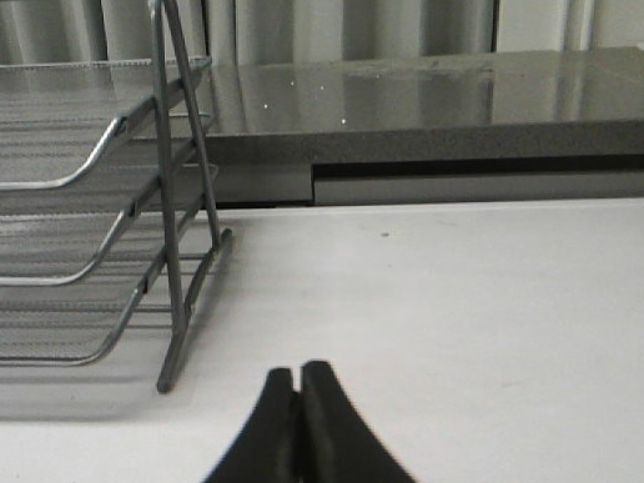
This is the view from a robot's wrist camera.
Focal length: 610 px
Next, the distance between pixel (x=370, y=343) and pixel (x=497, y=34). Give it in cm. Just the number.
96.3
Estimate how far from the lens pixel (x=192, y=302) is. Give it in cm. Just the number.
52.0
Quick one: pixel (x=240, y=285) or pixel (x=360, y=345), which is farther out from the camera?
pixel (x=240, y=285)
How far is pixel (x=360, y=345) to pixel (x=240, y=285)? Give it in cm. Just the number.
15.2
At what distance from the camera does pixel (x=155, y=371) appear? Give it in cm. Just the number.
46.1
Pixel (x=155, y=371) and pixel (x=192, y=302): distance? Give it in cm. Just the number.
7.6
